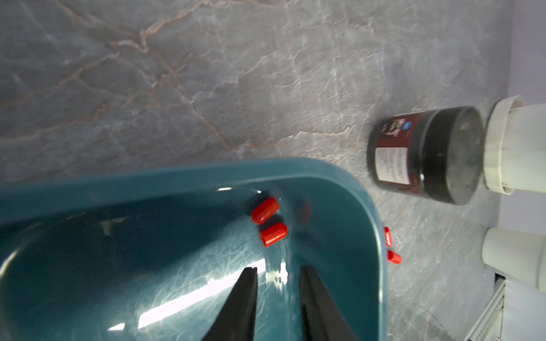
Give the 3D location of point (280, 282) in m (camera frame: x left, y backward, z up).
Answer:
(-0.004, -0.138, -0.077)

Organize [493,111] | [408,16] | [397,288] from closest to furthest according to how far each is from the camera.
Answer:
[408,16] → [397,288] → [493,111]

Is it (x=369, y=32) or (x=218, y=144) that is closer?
(x=218, y=144)

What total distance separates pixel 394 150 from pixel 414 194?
0.132 feet

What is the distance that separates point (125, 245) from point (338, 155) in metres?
0.15

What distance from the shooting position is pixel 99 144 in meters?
0.09

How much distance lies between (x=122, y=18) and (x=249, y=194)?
10.1 cm

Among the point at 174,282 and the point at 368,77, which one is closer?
the point at 174,282

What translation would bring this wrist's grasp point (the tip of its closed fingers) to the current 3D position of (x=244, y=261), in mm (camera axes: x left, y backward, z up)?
(20, -29, -6)

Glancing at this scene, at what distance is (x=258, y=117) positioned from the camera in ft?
0.40

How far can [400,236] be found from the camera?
217 mm

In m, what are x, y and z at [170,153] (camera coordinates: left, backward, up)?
(0.055, -0.101, 0.008)

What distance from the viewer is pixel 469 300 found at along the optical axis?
35.2cm

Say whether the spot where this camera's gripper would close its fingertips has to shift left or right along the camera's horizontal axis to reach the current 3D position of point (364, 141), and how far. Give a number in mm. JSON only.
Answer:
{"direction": "right", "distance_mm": 80}

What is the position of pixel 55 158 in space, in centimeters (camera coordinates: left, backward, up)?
(9.3, -8.0, 0.4)

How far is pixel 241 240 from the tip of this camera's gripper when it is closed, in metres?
0.04

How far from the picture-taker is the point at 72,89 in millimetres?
81

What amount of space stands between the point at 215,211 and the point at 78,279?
0.210 ft

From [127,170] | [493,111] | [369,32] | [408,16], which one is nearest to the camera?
[127,170]

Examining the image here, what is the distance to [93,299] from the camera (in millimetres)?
90

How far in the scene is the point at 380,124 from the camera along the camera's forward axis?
17.6cm

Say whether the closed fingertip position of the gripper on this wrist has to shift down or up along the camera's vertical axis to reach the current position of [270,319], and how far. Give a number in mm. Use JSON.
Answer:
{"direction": "down", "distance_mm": 51}

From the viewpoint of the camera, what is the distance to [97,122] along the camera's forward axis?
86mm

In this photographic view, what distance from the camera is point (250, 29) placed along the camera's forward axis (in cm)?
11.6

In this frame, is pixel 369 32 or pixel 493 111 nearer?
pixel 369 32

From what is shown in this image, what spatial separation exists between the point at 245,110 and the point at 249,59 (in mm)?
29

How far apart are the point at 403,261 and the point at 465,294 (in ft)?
0.81
